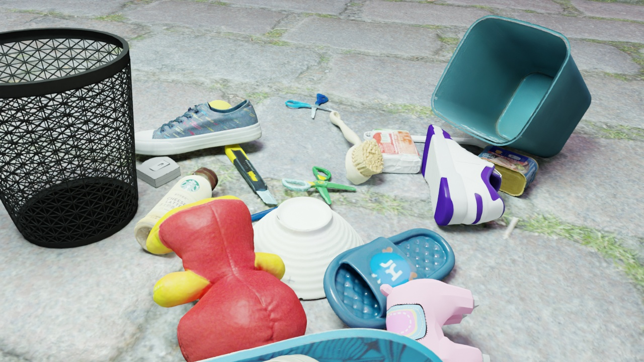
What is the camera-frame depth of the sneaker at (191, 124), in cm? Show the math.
Edges: (134, 138), (257, 117)
Physical size parallel to the image plane ≈ 22.5 cm
Size in the image = sqrt((257 - 134)^2 + (138 - 117)^2) = 125 px
Focal length ≈ 460 px
Distance from the camera = focal length * physical size / size in the image = 460 * 22.5 / 125 = 82.8 cm
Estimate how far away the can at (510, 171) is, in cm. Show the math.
Edges: (478, 156), (535, 176)
Physical size parallel to the image plane ≈ 10.5 cm
Size in the image = sqrt((535 - 478)^2 + (176 - 156)^2) = 60 px
Distance from the camera = focal length * physical size / size in the image = 460 * 10.5 / 60 = 80.5 cm
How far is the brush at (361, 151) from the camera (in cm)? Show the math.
Edges: (336, 111), (357, 184)
Physical size parallel to the image plane ≈ 14.5 cm
Size in the image = sqrt((357 - 336)^2 + (184 - 111)^2) = 76 px
Distance from the camera = focal length * physical size / size in the image = 460 * 14.5 / 76 = 87.8 cm
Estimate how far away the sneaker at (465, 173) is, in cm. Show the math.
Edges: (438, 126), (439, 225)
Physical size parallel to the image plane ≈ 16.4 cm
Size in the image = sqrt((439 - 438)^2 + (225 - 126)^2) = 99 px
Distance from the camera = focal length * physical size / size in the image = 460 * 16.4 / 99 = 76.2 cm
